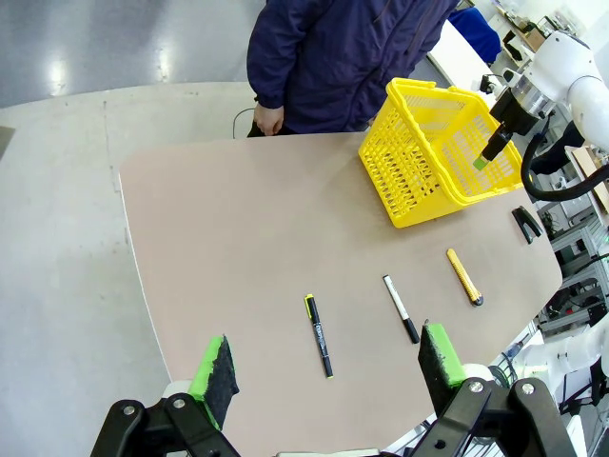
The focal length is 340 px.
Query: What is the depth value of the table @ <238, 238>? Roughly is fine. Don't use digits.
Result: Fifty-three centimetres.
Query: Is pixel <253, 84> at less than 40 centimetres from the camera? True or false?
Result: False.
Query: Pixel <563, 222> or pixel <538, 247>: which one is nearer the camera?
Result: Pixel <538, 247>.
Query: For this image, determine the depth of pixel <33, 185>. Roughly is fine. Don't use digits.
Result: One hundred fourteen centimetres.
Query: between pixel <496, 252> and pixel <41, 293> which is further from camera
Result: Pixel <41, 293>.
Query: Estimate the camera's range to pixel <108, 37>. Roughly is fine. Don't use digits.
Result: One hundred fifty-eight centimetres.
